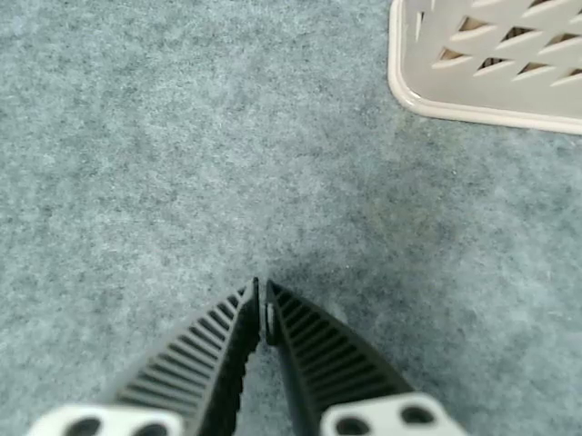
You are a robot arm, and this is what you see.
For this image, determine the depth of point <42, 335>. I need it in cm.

14.5

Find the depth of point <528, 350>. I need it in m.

0.154

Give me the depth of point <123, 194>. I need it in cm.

15.5

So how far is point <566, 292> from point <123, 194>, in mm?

172

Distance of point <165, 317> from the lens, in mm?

143

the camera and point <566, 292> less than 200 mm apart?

yes

